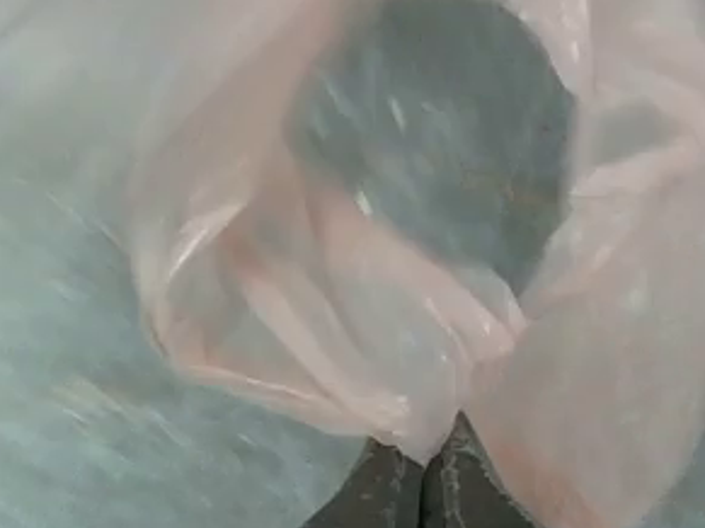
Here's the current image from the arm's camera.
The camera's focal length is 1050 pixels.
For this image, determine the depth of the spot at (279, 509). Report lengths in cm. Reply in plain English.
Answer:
From the lens, the spot at (279, 509) is about 25.4 centimeters away.
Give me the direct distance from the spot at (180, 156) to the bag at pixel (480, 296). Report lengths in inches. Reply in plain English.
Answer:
Measured point to point, the spot at (180, 156) and the bag at pixel (480, 296) are 3.2 inches apart.
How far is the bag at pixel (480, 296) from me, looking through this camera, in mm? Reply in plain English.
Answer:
The z-distance from the camera to the bag at pixel (480, 296) is 262 millimeters.
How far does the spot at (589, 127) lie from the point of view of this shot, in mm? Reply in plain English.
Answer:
The z-distance from the camera to the spot at (589, 127) is 268 millimeters.
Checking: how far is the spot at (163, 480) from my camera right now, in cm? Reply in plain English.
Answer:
The distance from the camera to the spot at (163, 480) is 25.3 centimeters.
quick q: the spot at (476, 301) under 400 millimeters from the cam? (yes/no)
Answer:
yes
